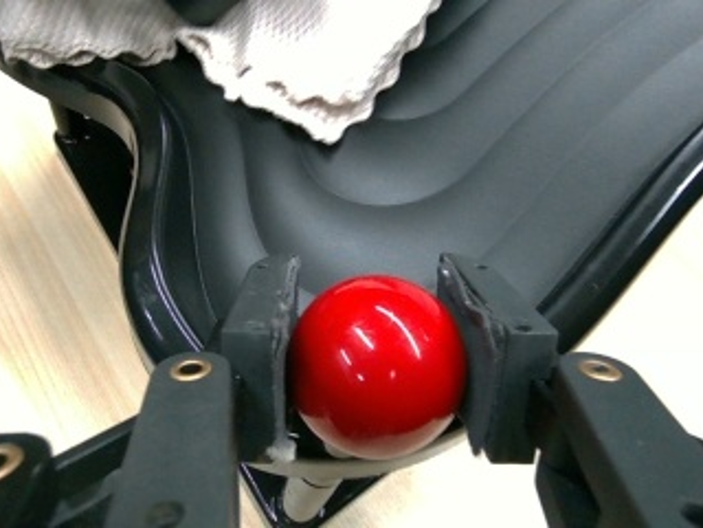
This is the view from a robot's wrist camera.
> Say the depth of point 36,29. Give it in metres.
That's 0.158 m.
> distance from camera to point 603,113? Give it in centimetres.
Estimated at 14.9 cm.
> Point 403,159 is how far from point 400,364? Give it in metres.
About 0.102 m, straight-line.
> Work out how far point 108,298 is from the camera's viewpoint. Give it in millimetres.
Point 108,298 sits about 237 mm away.
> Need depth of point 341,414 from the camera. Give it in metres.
It's about 0.081 m away.
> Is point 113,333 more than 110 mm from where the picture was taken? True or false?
true
